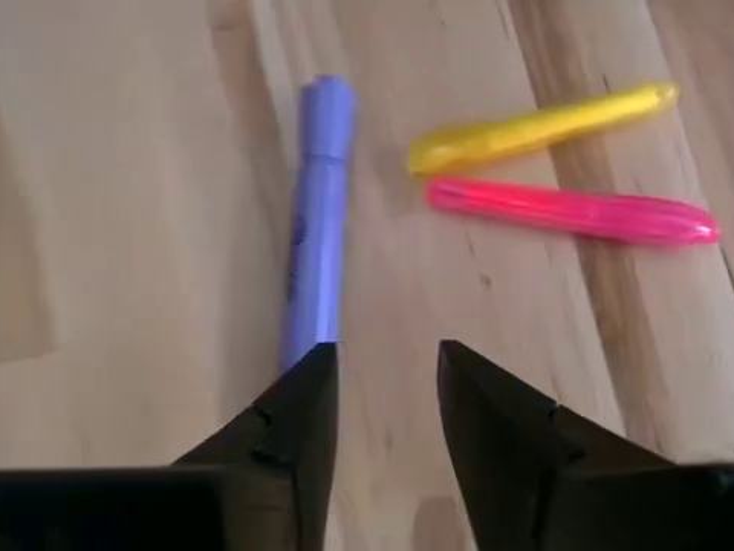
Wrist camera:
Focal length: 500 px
If I nudge the purple marker located at [328, 107] closer to the yellow marker located at [456, 147], which way does it travel in the photo, left or right? right
A horizontal scan of the image sees the purple marker located at [328, 107] before the yellow marker located at [456, 147]. At which edge, right or left, does the scan finish? right
If the pink marker located at [644, 221] were pushed to the right in the image, would it end up nearer the photo's centre? no
